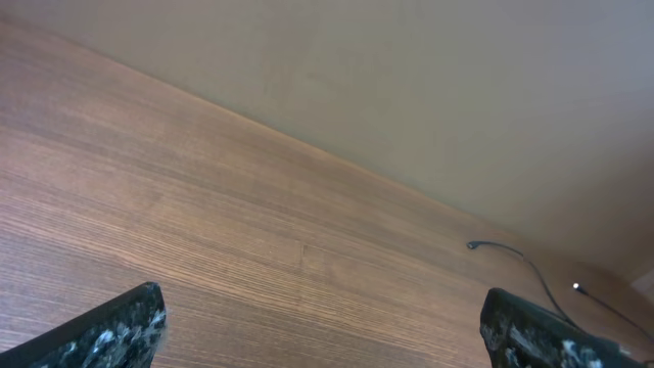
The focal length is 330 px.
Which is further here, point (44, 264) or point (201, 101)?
point (201, 101)

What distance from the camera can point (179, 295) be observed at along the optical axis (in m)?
0.266

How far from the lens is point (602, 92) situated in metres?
0.615

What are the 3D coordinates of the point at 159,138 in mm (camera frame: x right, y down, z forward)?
(-217, -60, 426)

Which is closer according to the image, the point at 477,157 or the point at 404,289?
the point at 404,289

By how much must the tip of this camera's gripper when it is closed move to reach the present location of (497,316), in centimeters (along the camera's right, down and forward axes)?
(4.6, 0.2, -0.7)

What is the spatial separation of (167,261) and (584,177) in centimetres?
82.1

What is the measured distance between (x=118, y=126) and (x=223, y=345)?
30.8 centimetres

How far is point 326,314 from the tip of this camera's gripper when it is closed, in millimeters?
245

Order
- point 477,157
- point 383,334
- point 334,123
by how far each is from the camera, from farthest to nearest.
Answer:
point 477,157
point 334,123
point 383,334

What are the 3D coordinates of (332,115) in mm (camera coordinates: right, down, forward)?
(9, -130, 619)

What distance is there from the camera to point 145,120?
0.444 meters

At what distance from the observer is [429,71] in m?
0.584

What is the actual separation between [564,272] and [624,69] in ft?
1.389

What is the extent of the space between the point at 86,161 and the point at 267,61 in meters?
0.327

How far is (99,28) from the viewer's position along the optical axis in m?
0.521

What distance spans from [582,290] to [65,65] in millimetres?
1003

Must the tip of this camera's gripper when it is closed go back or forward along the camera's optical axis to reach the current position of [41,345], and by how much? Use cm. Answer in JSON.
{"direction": "back", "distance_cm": 3.6}

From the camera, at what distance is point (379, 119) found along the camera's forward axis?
627 mm

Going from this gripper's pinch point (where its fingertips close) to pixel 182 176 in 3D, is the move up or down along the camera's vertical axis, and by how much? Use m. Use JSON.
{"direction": "up", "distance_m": 0.044}

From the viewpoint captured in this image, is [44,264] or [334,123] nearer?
[44,264]

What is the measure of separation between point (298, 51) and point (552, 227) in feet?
2.318

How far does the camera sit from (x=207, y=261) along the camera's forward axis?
1.009 ft

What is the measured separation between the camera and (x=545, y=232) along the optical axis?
2.589 feet

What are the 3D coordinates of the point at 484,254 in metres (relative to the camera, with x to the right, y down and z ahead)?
(0.289, 0.127, 0.605)

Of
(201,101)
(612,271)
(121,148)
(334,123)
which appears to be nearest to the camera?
(121,148)

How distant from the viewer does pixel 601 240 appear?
0.809 metres
